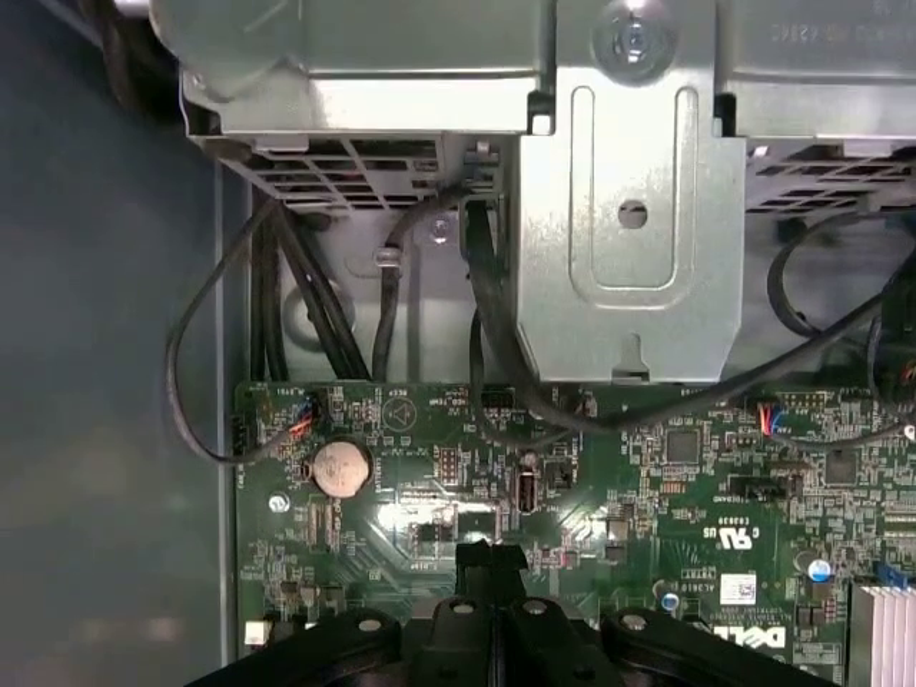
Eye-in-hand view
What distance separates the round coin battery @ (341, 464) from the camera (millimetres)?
201
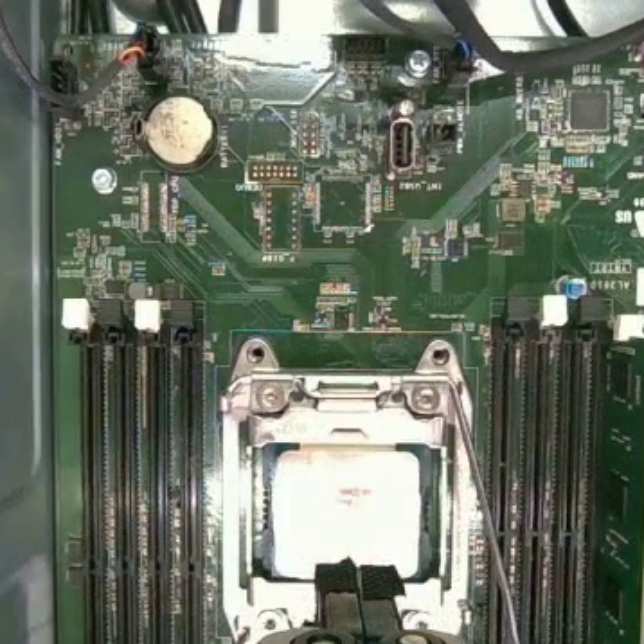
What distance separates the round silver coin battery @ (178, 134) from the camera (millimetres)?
212
